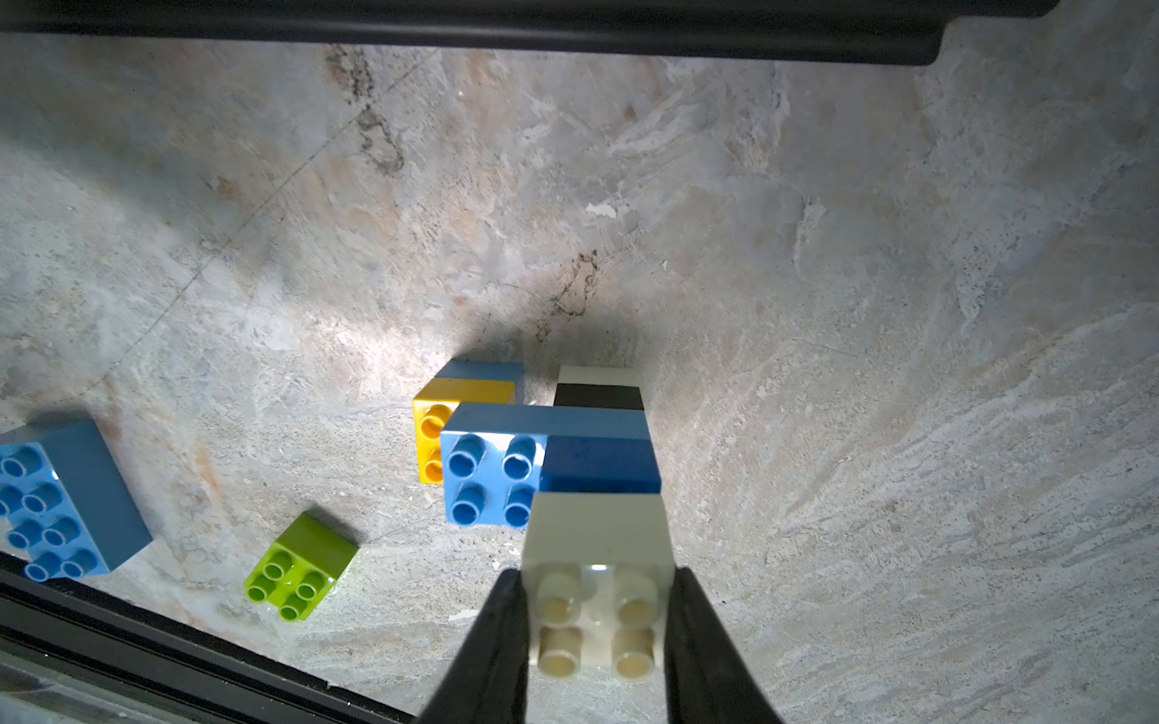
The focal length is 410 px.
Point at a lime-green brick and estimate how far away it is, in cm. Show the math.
Position in the image: (299, 569)
Edge pixels: (269, 548), (328, 591)
Size in pixels = sqrt((328 - 269)^2 + (591 - 548)^2) = 73 px
Physical size ≈ 3.2 cm
Depth = focal length * physical size / size in pixels = 410 * 3.2 / 73 = 18.0 cm
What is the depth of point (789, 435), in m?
0.198
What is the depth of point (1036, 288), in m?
0.178
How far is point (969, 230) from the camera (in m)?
0.169
